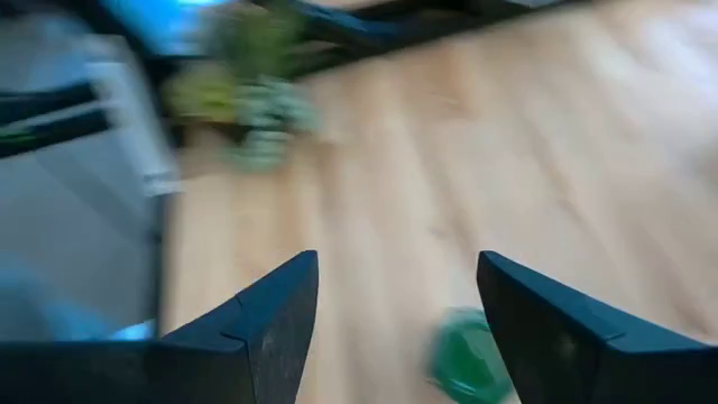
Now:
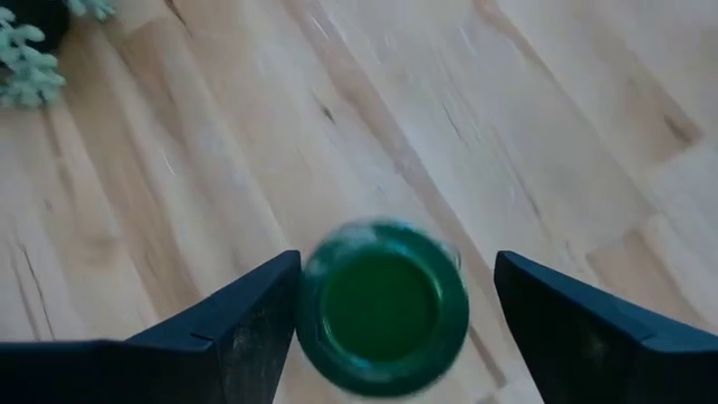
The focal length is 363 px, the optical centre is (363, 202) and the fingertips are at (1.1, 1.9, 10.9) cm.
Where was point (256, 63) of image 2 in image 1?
[396, 188]
